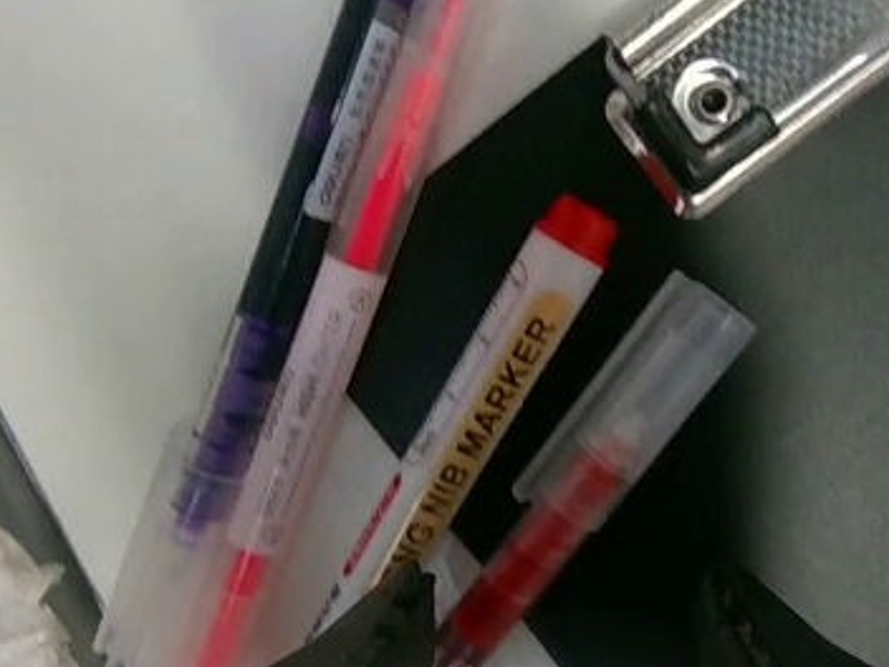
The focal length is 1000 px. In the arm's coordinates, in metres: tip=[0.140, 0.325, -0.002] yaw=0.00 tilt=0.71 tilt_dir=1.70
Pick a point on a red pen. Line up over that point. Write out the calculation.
Red pen: pixel (589, 461)
Where the gripper would land: (567, 571)
Gap right in the image ≈ 0.003 m
Gap up in the image ≈ 0.018 m
Image right, in the arm's axes = (cos(yaw), sin(yaw)) = (cos(0.00), sin(0.00)) = (1.000, 0.000)
Image up, in the arm's axes = (-sin(yaw), cos(yaw)) = (0.000, 1.000)
Move = gap right × image right + gap up × image up = 0.003 × (1.000, 0.000) + 0.018 × (0.000, 1.000) = (0.003, 0.018) m
Goal = tip + move = (0.140, 0.325) + (0.003, 0.018) = (0.143, 0.343) m
Length of the move = √(0.003² + 0.018²) = 0.018 m
Lined up to begin with (within 0.02 m)? 0.018 < 0.02, so yes
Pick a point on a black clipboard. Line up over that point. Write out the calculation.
Black clipboard: pixel (867, 372)
Where the gripper would land: (567, 571)
Gap right in the image ≈ 0.045 m
Gap up in the image ≈ 0.031 m
Image right, in the arm's axes = (cos(yaw), sin(yaw)) = (cos(0.00), sin(0.00)) = (1.000, 0.000)
Image up, in the arm's axes = (-sin(yaw), cos(yaw)) = (0.000, 1.000)
Move = gap right × image right + gap up × image up = 0.045 × (1.000, 0.000) + 0.031 × (0.000, 1.000) = (0.045, 0.031) m
Goal = tip + move = (0.140, 0.325) + (0.045, 0.031) = (0.185, 0.356) m
Length of the move = √(0.045² + 0.031²) = 0.055 m
Lined up to begin with (within 0.02 m)? 0.055 ≥ 0.02, so no
